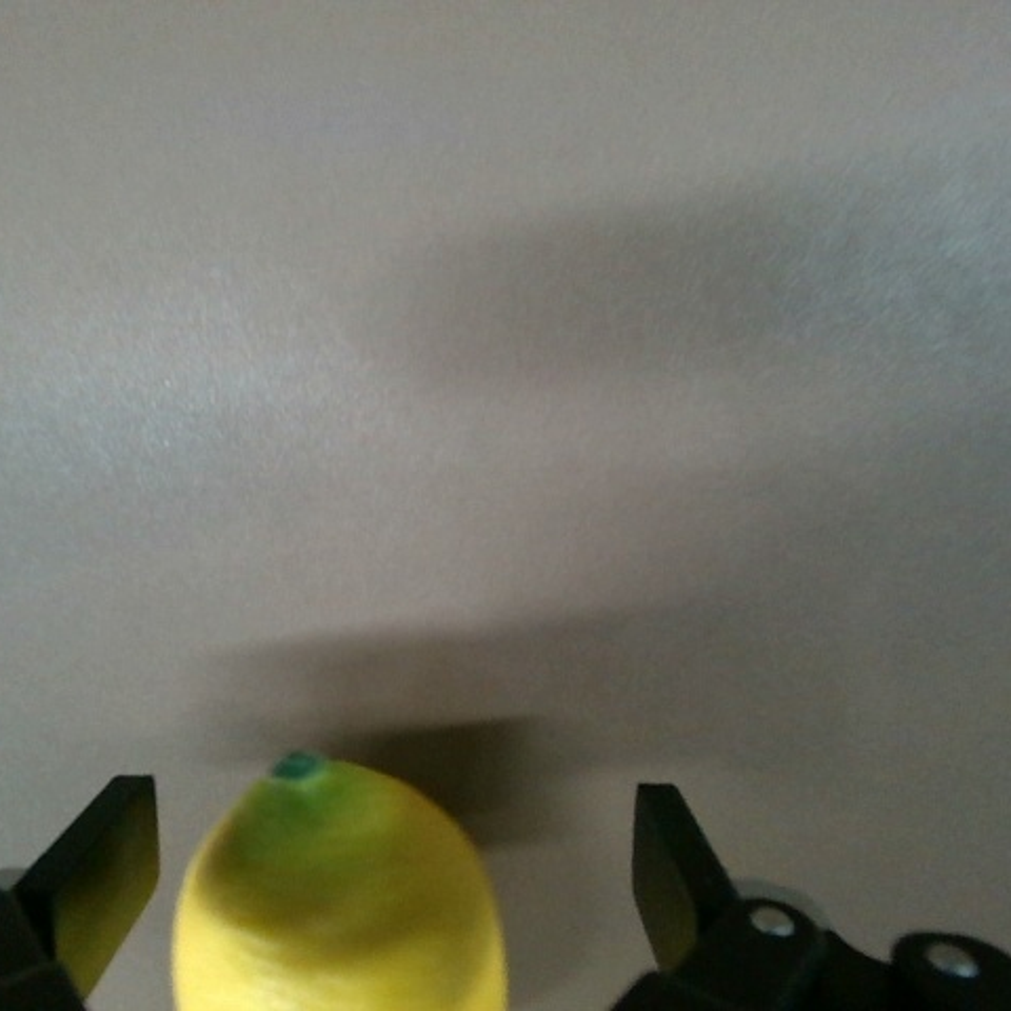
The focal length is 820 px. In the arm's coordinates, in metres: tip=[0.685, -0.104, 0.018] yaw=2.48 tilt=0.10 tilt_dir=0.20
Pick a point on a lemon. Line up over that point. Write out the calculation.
Lemon: at (342, 896)
Going straight down, the gripper lands at: (397, 823)
Gap right in the image ≈ -0.003 m
Gap up in the image ≈ 0.010 m, ignoring height (the point only appears below the landing spot because of the viewpoint)
Image right, in the arm's axes = (cos(yaw), sin(yaw)) = (cos(2.48), sin(2.48)) = (-0.789, 0.614)
Image up, in the arm's axes = (-sin(yaw), cos(yaw)) = (-0.614, -0.789)
Move = gap right · image right + gap up · image up = -0.003 · (-0.789, 0.614) + 0.010 · (-0.614, -0.789) = (-0.004, -0.010) m
New position = tip + move = (0.685, -0.104) + (-0.004, -0.010) = (0.681, -0.114) m
Length of the move = √((-0.004)² + (-0.010)²) = 0.011 m
Lined up to begin with (within 0.02 m)? 0.011 < 0.02, so yes
